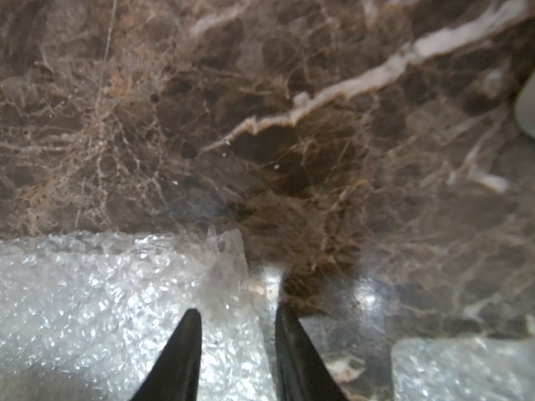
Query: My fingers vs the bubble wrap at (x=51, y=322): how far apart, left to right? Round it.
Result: Left: 4 in.
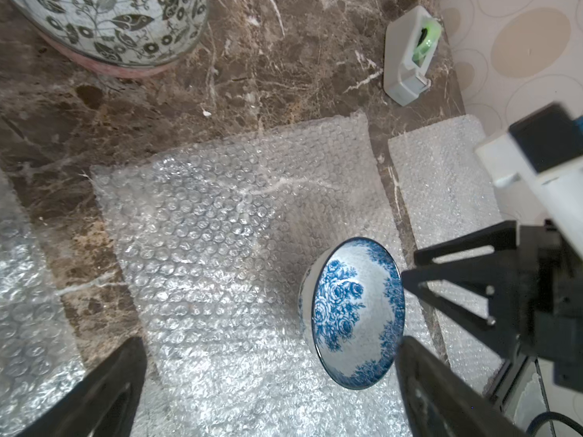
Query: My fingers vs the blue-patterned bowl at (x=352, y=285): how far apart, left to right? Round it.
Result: Right: 3 in.
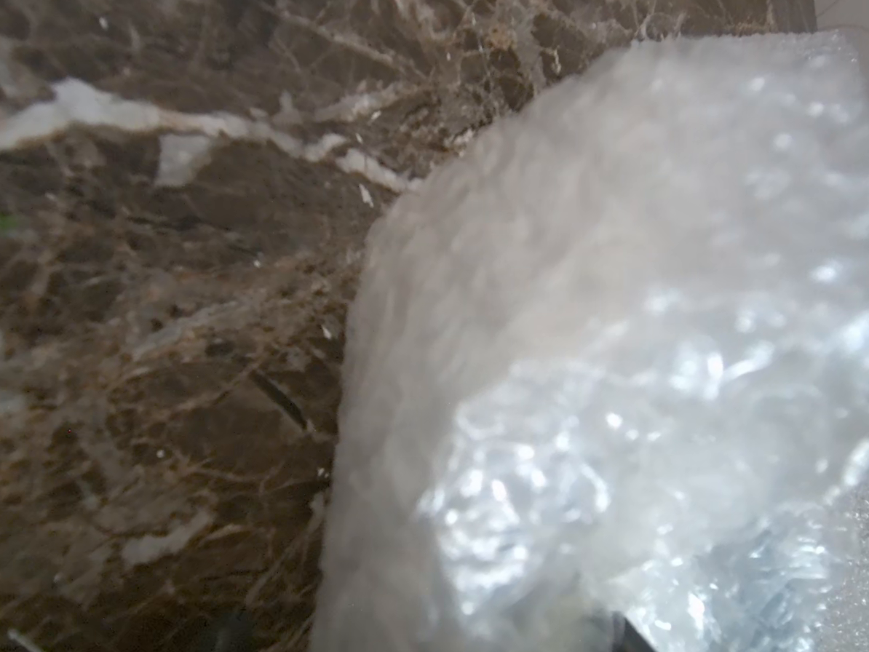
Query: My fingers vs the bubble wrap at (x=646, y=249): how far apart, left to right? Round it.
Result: Right: 1 in.
